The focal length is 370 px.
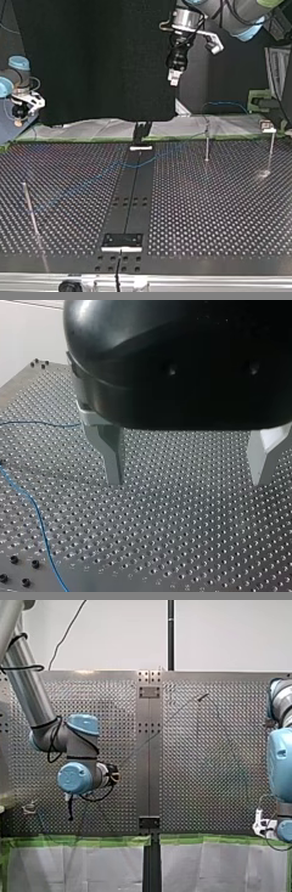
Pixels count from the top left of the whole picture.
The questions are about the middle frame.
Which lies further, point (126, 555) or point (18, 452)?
point (18, 452)

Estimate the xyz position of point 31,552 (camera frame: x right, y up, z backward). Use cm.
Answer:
(-16.0, -14.8, -51.9)

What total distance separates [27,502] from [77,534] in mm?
107

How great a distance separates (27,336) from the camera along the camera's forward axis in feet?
5.035

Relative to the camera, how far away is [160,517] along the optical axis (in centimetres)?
60.0

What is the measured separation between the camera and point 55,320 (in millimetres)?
1476

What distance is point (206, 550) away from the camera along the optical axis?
55.1cm

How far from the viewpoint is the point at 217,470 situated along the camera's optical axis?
72.2cm

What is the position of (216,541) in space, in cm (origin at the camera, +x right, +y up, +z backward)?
(10.9, -14.9, -56.7)

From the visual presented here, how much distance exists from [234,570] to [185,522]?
0.111 metres

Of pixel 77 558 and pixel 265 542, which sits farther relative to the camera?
pixel 265 542

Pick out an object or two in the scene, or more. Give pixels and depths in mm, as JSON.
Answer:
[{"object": "tabletop", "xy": [216, 542], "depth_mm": 565}]

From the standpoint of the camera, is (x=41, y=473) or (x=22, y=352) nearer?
(x=41, y=473)

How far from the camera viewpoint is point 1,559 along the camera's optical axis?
1.653 feet

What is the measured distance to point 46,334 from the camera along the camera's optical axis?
1516mm

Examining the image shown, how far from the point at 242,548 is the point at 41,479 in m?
0.356

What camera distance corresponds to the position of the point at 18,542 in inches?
20.88

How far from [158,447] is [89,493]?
0.202 metres
